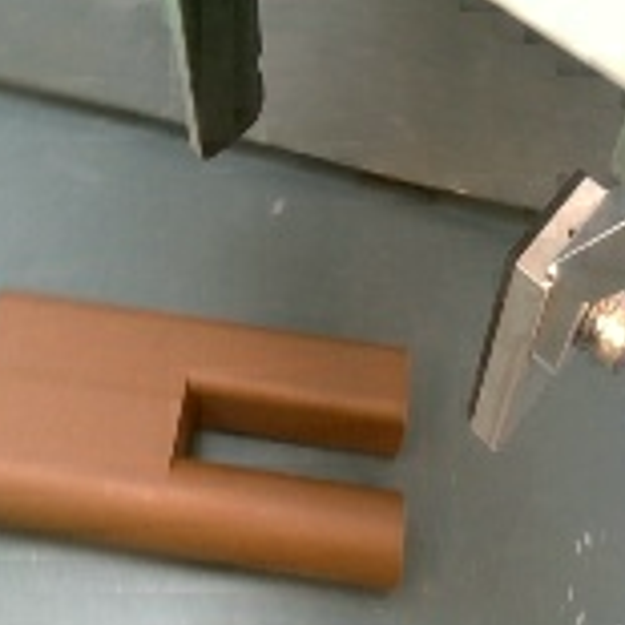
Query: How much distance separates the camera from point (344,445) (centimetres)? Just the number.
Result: 22.3
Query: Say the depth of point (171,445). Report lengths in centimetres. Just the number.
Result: 20.1
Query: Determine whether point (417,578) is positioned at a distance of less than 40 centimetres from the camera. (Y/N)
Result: Y
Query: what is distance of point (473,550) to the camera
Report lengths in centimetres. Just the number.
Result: 21.2
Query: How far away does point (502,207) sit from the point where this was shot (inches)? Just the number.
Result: 11.0
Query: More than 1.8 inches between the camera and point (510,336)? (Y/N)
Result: Y
